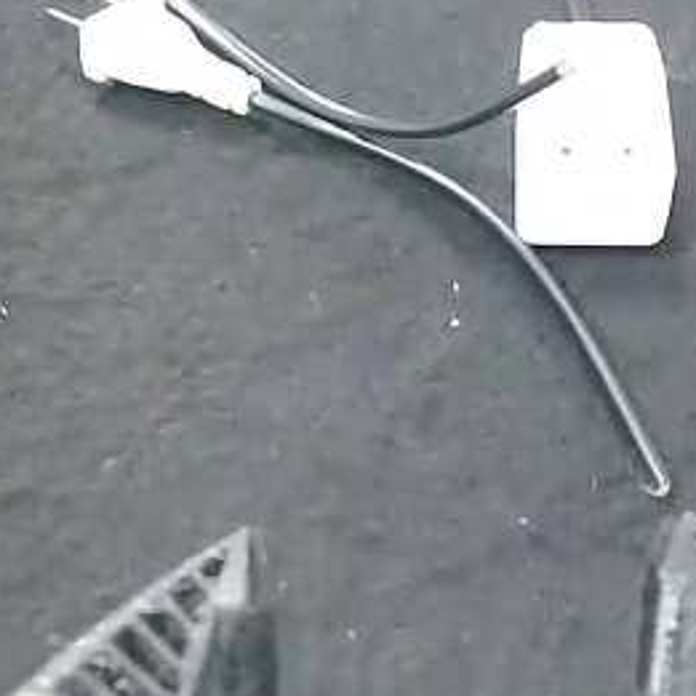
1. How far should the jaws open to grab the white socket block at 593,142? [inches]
1.2 inches.
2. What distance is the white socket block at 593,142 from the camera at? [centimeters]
23.4 centimeters.
